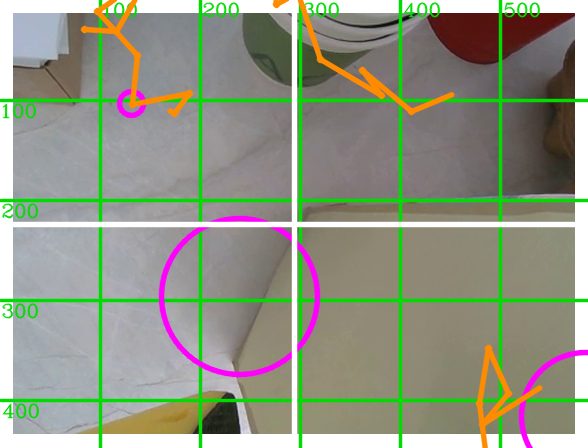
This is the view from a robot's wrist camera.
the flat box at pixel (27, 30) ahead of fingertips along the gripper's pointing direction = 143 millimetres
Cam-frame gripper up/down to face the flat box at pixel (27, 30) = up
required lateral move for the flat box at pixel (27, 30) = left
